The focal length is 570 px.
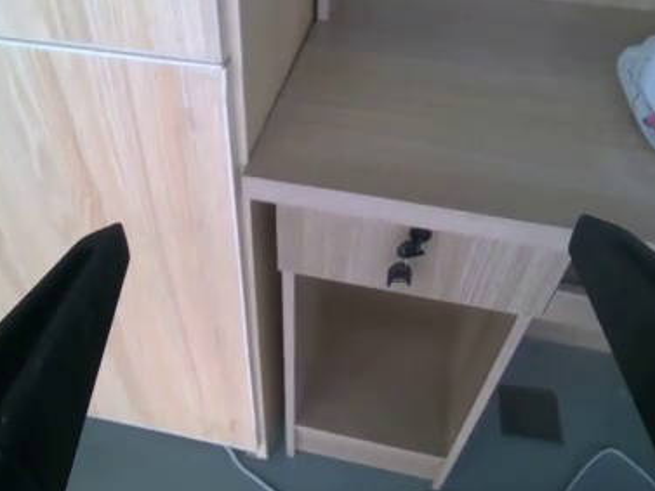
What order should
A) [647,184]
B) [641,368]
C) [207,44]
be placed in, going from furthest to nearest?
[647,184] → [207,44] → [641,368]

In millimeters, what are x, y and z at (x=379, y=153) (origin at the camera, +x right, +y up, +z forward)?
(50, 88, 567)

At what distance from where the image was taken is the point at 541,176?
21.93 inches

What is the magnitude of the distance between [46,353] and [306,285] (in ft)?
2.313

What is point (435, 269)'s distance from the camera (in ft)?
1.936

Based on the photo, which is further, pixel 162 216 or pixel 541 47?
pixel 541 47

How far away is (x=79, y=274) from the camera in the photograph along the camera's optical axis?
0.352 ft

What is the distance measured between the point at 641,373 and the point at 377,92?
22.22 inches

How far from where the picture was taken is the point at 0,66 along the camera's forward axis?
48.9cm

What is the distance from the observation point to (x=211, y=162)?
527 millimetres

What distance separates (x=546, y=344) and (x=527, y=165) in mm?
754

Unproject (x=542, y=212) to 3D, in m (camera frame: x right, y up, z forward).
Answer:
(0.192, 0.028, 0.523)

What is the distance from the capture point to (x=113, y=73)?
18.74 inches

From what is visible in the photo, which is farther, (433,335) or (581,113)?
(433,335)

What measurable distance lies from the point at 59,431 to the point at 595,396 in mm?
1229

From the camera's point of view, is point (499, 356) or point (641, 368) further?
point (499, 356)

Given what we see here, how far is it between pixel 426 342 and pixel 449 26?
0.574 meters

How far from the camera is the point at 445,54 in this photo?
0.694 metres

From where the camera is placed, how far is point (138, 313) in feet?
2.382

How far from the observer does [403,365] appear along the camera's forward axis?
104.7 cm

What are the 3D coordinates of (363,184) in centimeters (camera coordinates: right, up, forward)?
(3.3, 5.4, 53.6)

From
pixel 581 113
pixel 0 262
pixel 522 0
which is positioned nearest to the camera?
pixel 581 113

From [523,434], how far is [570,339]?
0.245 metres
